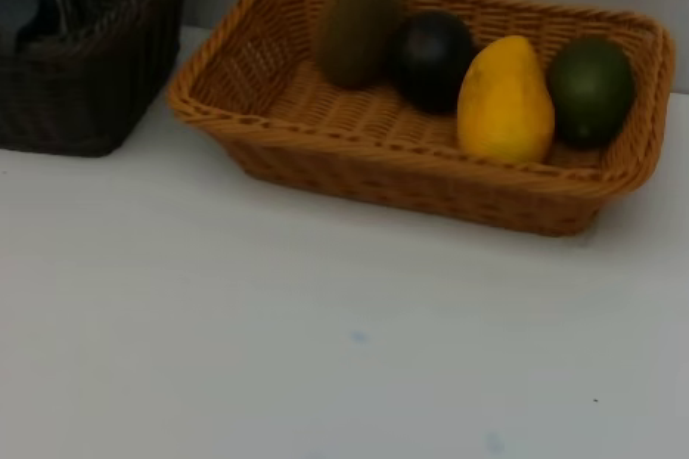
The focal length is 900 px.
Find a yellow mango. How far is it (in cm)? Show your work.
Position in the image: (503, 107)
Edge pixels: (459, 98), (549, 98)
Size in the image = 549 - 459 = 90 px
Physical size: about 5.8 cm
Distance = focal length * physical size / size in the image = 900 * 5.8 / 90 = 58.0 cm
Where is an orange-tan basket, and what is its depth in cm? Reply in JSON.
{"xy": [251, 90], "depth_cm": 62.3}
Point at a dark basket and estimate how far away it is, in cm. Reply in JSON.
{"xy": [74, 92], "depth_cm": 56.4}
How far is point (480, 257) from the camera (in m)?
0.561
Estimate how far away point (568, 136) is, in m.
0.603
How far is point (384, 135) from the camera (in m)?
0.626
